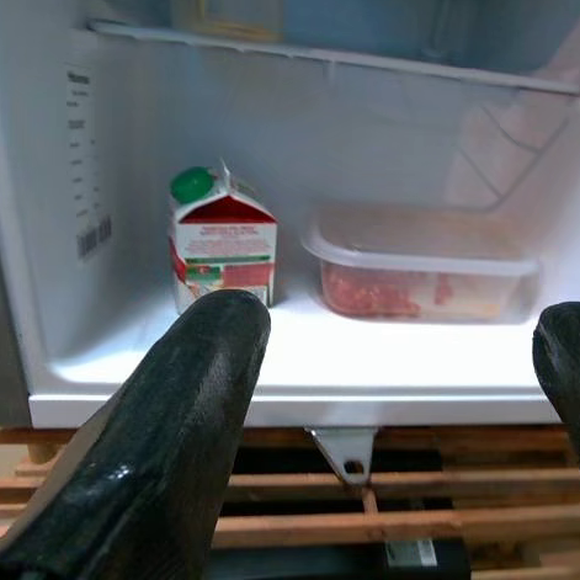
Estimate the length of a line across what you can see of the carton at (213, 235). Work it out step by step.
Real size ~ 7.2 cm
Edge pixels: (169, 238), (277, 232)
Apparent size = sqrt((277 - 169)**2 + (238 - 232)**2) = 108 px
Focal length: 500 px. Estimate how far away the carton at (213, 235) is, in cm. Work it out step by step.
Depth = focal length * real size / apparent size = 500 * 7.2 / 108 = 33.3 cm
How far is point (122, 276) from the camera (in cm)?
35.3
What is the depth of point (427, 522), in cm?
28.6
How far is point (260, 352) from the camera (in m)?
0.09
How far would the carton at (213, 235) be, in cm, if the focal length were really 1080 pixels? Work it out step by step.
Depth = focal length * real size / apparent size = 1080 * 7.2 / 108 = 72.0 cm
